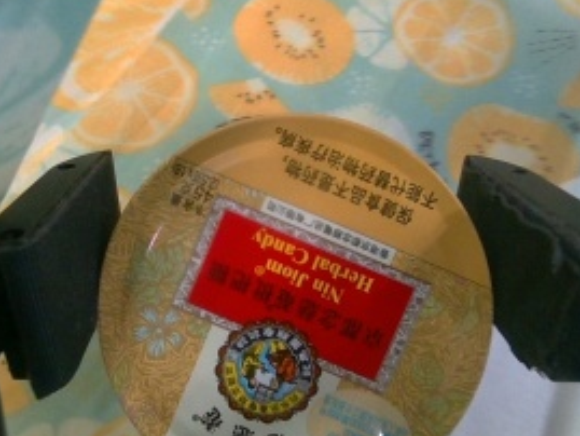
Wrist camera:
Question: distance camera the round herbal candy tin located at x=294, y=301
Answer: 7.5 centimeters

